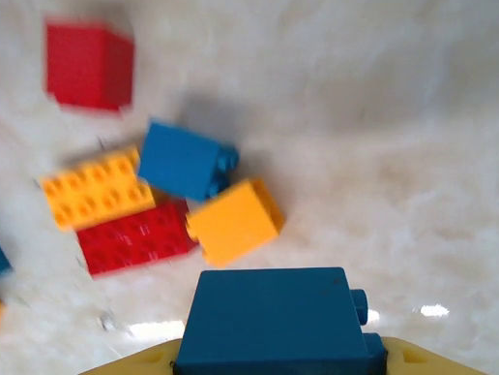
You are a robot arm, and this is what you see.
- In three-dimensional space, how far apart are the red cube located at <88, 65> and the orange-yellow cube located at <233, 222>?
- 10.6 centimeters.
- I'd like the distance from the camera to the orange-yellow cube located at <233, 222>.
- 19.3 centimeters.
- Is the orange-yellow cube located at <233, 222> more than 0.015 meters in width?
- Yes.
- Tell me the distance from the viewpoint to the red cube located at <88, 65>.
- 18.7 centimeters.
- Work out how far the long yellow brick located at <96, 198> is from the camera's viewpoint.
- 21.2 centimeters.
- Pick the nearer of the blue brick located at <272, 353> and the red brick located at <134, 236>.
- The blue brick.
